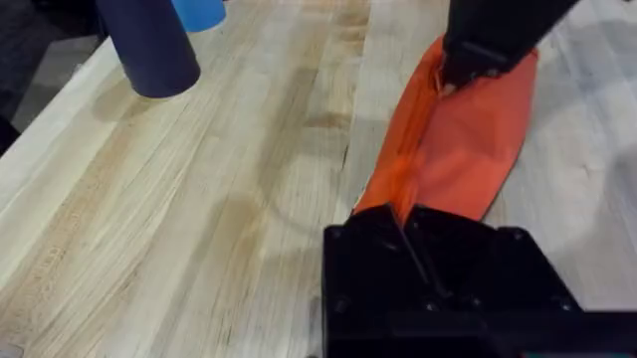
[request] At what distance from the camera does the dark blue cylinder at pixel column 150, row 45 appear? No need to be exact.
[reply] Approximately 0.34 meters
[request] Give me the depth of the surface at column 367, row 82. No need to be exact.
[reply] Approximately 0.39 meters
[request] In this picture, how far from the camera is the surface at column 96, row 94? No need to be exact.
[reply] Approximately 0.39 meters
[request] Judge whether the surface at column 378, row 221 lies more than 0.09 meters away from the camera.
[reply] Yes
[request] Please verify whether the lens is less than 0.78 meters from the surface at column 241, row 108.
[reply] Yes
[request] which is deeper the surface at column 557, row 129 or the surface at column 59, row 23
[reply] The surface at column 59, row 23
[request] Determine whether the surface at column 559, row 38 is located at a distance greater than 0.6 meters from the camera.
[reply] No
